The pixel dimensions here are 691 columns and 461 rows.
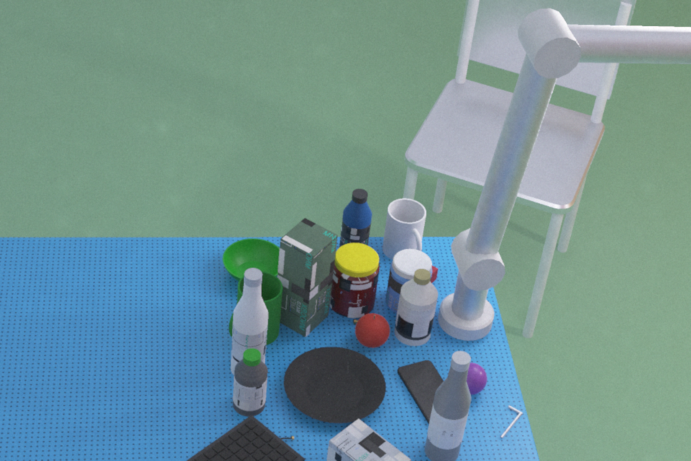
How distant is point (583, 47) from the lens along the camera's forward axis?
214.7 cm

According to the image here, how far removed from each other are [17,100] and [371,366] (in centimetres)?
214.4

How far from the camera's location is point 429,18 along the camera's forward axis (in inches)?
187.08

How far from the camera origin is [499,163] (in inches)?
90.04

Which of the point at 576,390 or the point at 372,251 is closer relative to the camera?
the point at 372,251

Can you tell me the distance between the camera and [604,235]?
3.94 meters

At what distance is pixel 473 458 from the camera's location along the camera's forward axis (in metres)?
2.31

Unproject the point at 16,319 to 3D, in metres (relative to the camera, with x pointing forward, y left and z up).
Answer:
(2.460, 0.599, -0.162)

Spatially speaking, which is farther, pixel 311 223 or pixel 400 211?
pixel 400 211

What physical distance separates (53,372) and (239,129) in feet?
6.20

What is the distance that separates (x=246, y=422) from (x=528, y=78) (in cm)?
74.7

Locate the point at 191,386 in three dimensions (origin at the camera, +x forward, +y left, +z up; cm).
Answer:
(237.5, 27.0, -27.4)

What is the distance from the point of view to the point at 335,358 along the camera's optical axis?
2.44 metres

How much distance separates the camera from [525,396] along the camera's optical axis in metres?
3.43

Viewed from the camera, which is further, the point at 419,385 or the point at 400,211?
the point at 400,211

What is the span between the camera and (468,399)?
7.252ft

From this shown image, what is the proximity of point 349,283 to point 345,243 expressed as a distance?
0.524 feet
